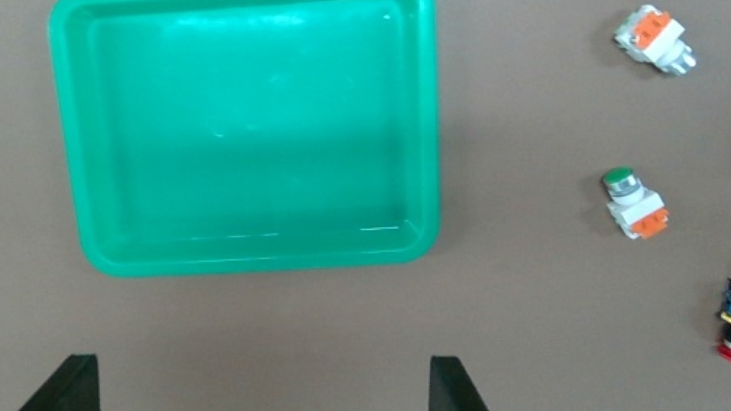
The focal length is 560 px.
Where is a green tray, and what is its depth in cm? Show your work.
Position in the image: (249, 116)
Edge pixels: (65, 136), (436, 110)
Apparent span = sqrt((436 - 65)^2 + (136 - 110)^2) = 372 px
Physical span ≈ 32.9 cm
Distance = focal length * physical span / apparent span = 560 * 32.9 / 372 = 49.5 cm
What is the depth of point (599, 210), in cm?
53.4
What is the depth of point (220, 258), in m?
0.520
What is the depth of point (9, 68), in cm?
51.8
